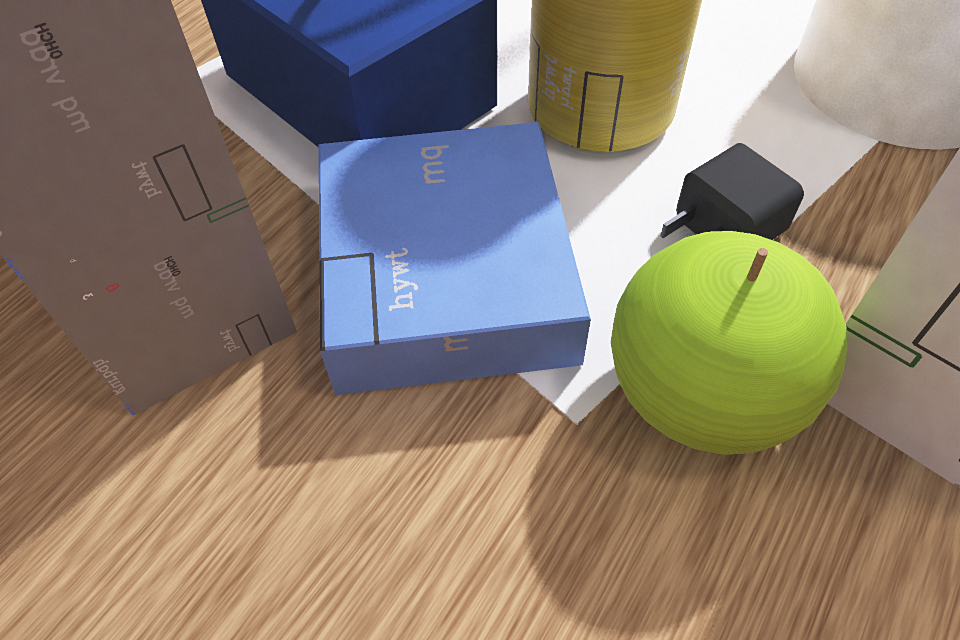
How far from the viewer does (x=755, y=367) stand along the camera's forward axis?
18.6 cm

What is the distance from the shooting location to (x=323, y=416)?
0.240m

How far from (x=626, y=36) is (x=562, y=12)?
0.023 m

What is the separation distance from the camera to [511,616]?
0.668 feet

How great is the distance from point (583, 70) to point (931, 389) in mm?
152

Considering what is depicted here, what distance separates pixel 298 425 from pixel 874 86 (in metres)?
0.248

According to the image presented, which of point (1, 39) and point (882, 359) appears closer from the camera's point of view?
point (1, 39)

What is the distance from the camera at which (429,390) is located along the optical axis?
0.802 ft

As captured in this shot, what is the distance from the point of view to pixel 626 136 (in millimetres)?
292

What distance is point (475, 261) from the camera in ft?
0.783

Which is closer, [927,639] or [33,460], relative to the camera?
[927,639]

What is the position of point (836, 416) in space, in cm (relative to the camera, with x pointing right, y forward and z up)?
(11.1, 23.6, -3.0)

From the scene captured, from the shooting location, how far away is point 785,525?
0.710ft

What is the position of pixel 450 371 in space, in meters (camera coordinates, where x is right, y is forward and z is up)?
(-0.009, 0.239, -0.016)

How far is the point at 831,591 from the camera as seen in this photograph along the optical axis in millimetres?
206

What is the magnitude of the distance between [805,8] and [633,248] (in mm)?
178

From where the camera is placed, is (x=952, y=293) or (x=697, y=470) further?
(x=697, y=470)
